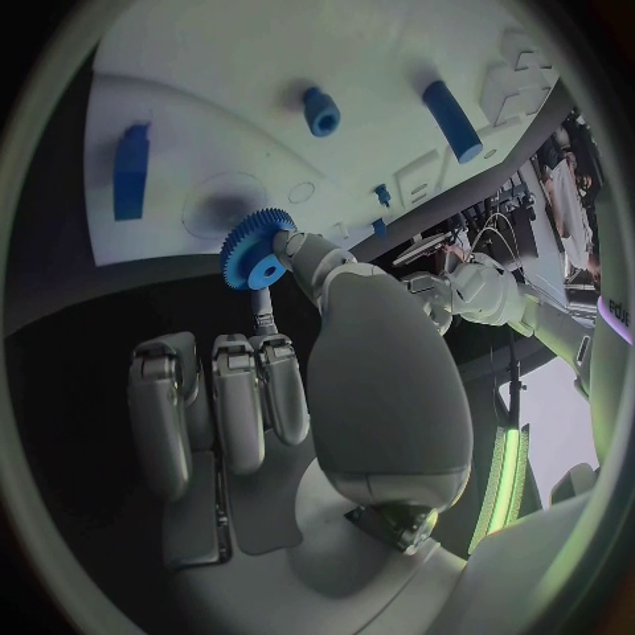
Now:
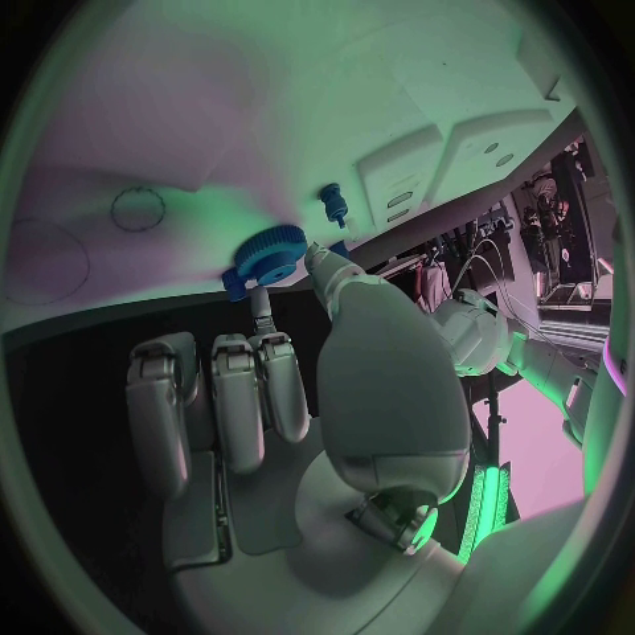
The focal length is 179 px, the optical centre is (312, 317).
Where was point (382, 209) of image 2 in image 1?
[408, 196]
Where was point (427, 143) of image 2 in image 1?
[432, 159]
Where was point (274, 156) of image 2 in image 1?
[361, 174]
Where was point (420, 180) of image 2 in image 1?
[430, 177]
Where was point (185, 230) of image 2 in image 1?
[310, 206]
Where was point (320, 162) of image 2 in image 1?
[379, 175]
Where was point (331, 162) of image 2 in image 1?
[383, 174]
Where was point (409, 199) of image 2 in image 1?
[425, 187]
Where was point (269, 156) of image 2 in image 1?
[359, 174]
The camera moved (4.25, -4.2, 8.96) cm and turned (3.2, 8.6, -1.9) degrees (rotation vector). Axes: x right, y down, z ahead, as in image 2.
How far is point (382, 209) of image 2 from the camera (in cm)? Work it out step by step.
In image 1: (408, 196)
Lens distortion: too large to triangulate
Depth by eye ≈ 13.9 cm
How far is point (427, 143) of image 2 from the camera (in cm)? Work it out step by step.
In image 1: (432, 159)
Lens distortion: too large to triangulate
Depth by eye ≈ 7.2 cm
